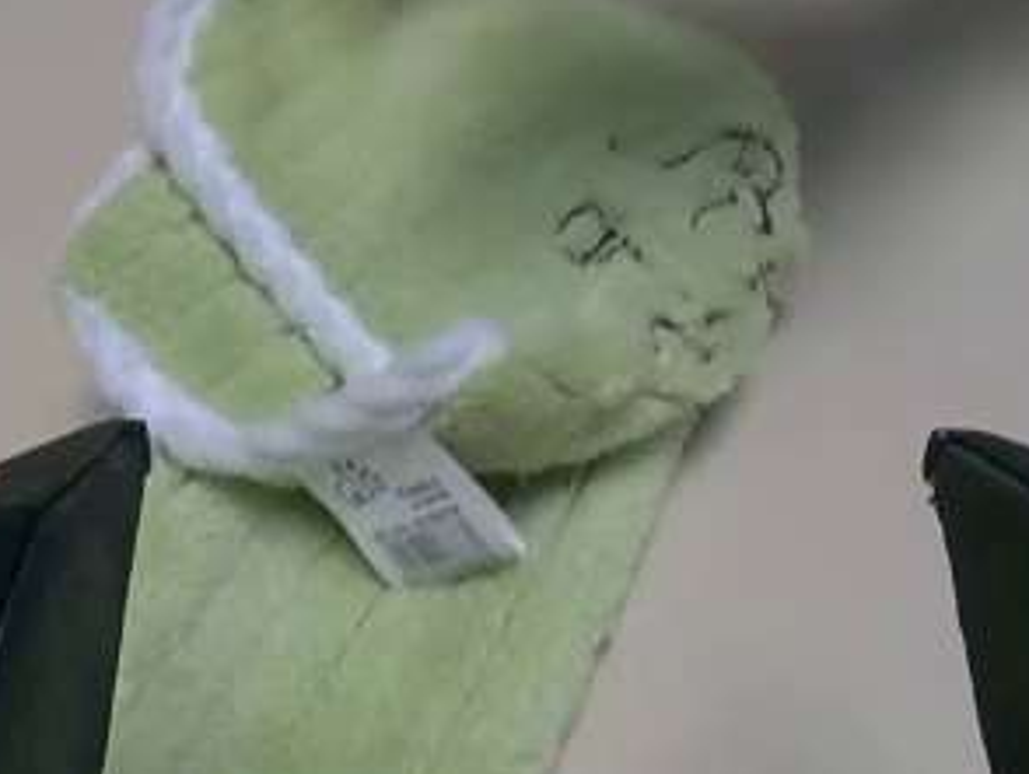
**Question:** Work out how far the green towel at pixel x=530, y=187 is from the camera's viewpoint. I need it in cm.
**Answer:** 24 centimetres

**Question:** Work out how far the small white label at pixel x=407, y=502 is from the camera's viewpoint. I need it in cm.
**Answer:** 22 centimetres

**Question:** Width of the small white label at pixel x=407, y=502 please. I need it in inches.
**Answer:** 1 inch

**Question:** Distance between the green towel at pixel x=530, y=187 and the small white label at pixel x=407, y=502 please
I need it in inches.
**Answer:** 2 inches

